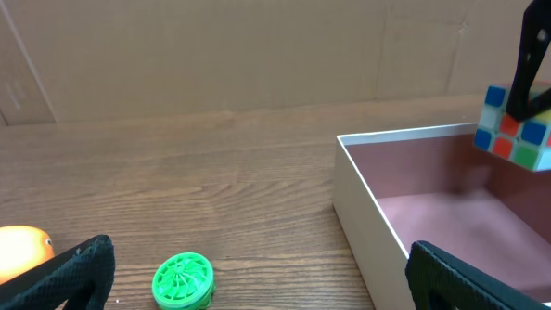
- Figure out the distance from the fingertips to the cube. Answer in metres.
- about 0.249 metres
